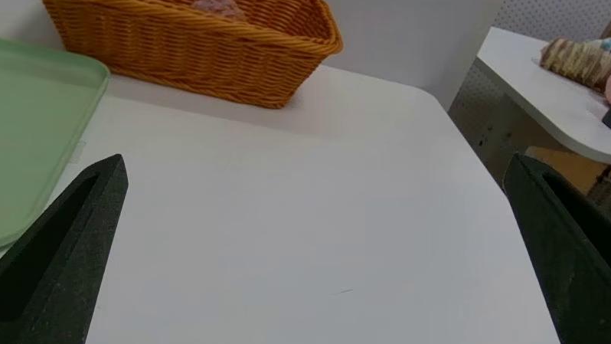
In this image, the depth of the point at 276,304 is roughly 298 millimeters.
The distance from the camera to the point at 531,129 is 960 millimeters.
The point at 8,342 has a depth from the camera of 65 millimeters.
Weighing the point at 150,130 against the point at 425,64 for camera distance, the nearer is the point at 150,130.
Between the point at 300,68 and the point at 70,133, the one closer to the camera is the point at 70,133.
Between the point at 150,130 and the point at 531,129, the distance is 778 millimeters.
